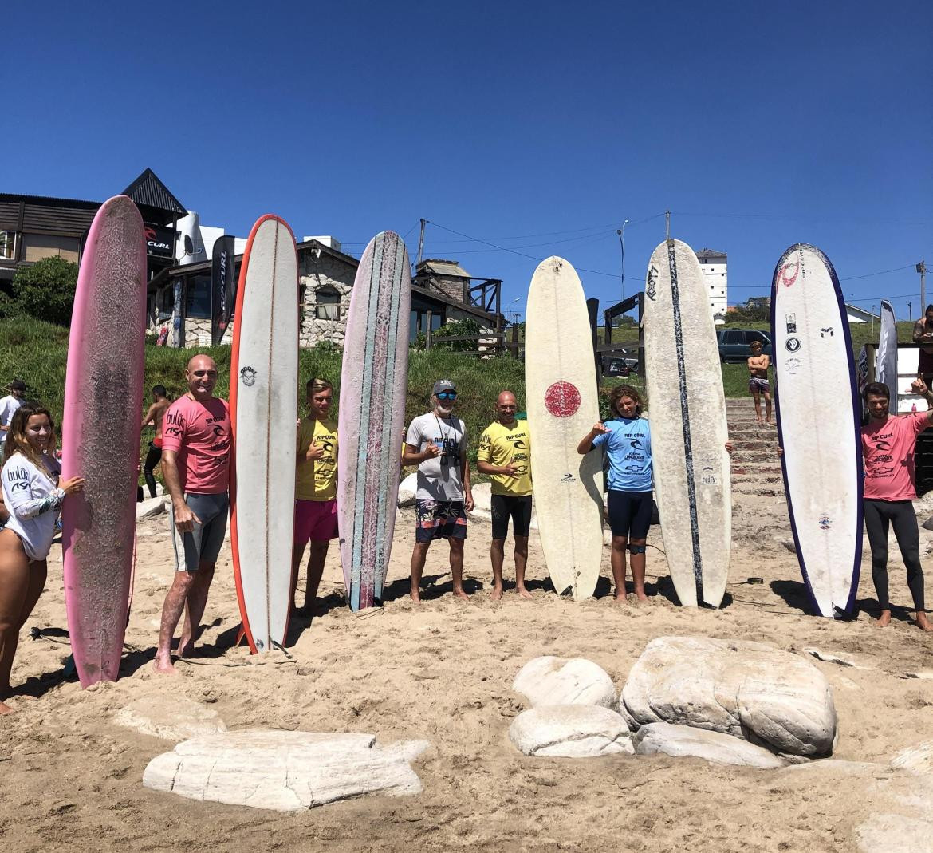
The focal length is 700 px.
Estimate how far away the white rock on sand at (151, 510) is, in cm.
748.8
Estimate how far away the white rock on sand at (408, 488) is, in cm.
784.0
